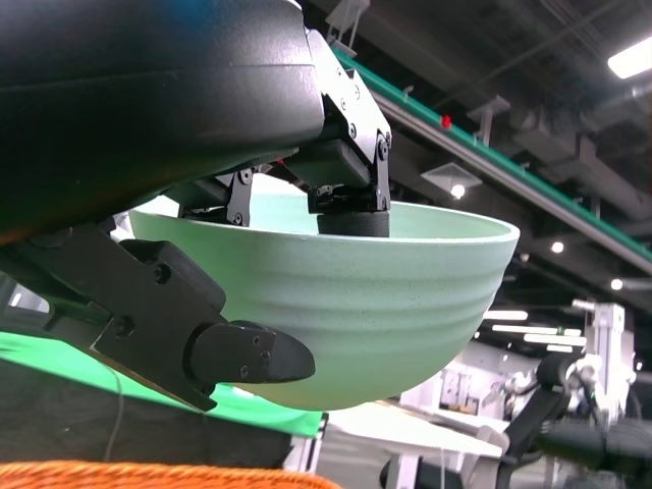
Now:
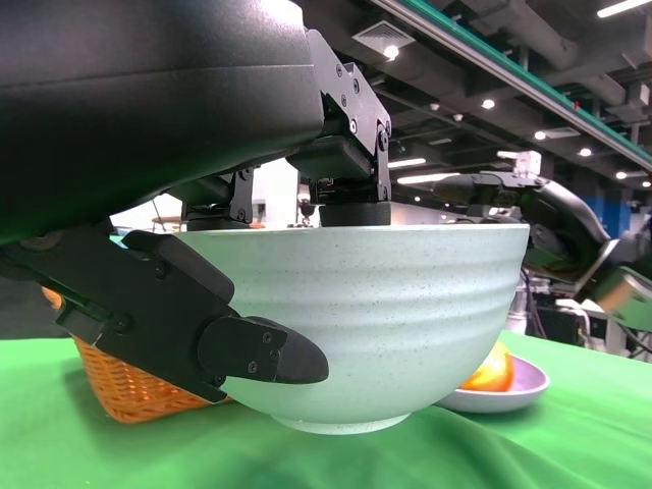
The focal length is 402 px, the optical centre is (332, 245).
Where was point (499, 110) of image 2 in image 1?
[569, 254]
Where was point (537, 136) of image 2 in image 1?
[613, 284]
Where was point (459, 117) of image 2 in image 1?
[526, 257]
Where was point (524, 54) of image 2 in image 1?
[595, 203]
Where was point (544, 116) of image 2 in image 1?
[620, 265]
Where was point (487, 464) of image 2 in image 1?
out of view
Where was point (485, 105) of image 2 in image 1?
[554, 248]
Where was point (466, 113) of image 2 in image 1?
[533, 254]
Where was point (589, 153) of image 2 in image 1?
out of view
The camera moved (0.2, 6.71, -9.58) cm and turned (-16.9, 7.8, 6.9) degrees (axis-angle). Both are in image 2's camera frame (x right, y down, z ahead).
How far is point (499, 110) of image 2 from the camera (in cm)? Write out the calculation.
In image 1: (569, 254)
Lens distortion: small
With the camera's turn undone = (569, 254) rotated by (16.9, -7.8, -6.9) degrees = (501, 111)
Shift in x = 501 - 499 = 2 px, too small to triangulate
Depth ≈ 601.0 cm
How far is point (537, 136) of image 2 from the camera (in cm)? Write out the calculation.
In image 1: (613, 284)
Lens distortion: small
With the camera's turn undone = (613, 284) rotated by (16.9, -7.8, -6.9) degrees = (540, 137)
Shift in x = 540 - 537 = 3 px, too small to triangulate
Depth ≈ 645.4 cm
